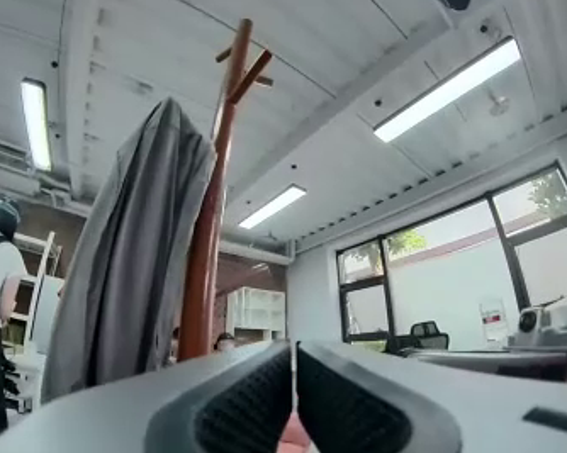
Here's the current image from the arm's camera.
the rack near (x=206, y=245) camera range ... 27 cm
farther object (pixel (x=75, y=221) | the garment near (x=134, y=245)) ... pixel (x=75, y=221)
lens-to-pixel (x=209, y=162) distance ... 30 cm
pixel (x=303, y=39) distance from viewpoint ... 158 cm
pixel (x=280, y=145) camera range ... 258 cm
range to pixel (x=308, y=253) ... 494 cm
estimated depth of pixel (x=321, y=262) ... 466 cm
the garment near (x=134, y=245) to the rack near (x=206, y=245) straight line ... 7 cm
